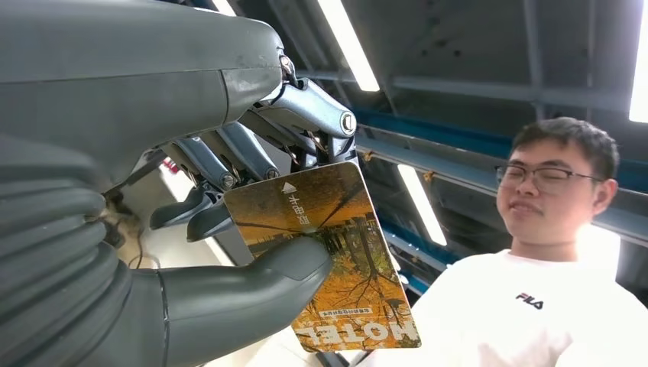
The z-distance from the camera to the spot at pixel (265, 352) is 40.9 centimetres.
